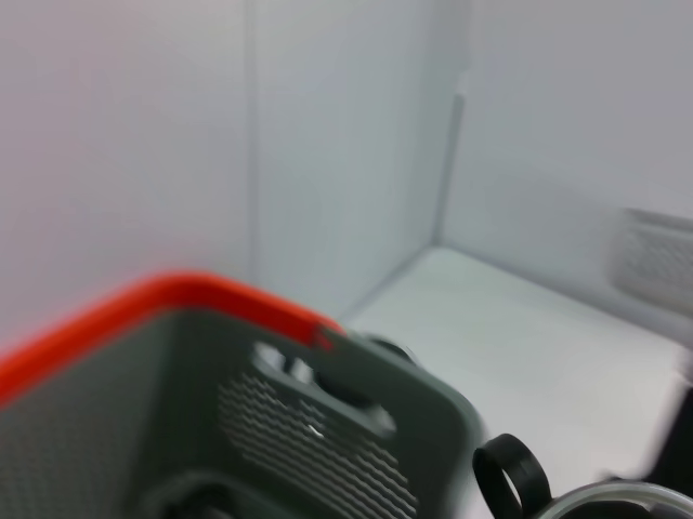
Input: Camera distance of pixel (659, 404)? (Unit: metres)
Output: about 0.709 m
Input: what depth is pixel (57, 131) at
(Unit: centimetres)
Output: about 37.0 cm
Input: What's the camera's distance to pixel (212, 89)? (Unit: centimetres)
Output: about 46.0 cm
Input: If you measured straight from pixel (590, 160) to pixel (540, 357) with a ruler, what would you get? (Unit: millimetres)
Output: about 244 mm
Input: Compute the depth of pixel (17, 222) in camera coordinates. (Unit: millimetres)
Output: about 369 mm
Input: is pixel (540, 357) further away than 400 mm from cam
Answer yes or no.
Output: yes
